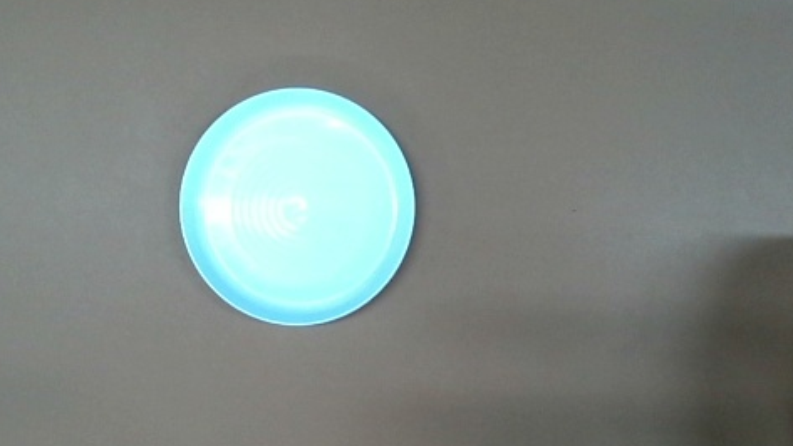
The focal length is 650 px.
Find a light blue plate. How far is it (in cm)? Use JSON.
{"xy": [299, 197], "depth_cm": 52.1}
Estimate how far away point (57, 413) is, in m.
0.545
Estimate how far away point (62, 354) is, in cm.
54.1
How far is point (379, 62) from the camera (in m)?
0.518
